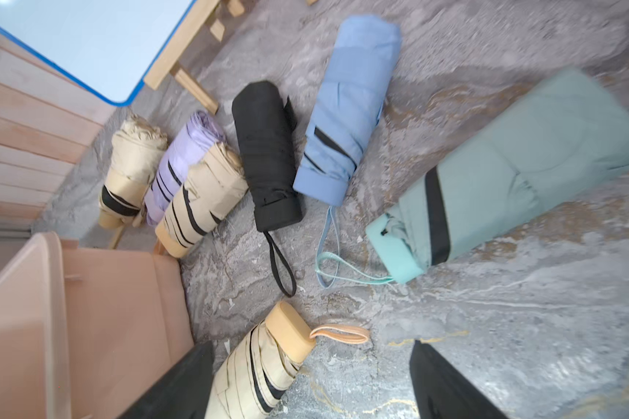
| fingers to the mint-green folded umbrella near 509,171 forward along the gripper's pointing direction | 93 mm. |
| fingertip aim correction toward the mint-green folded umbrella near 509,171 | 126 mm to the right, 41 mm up. |
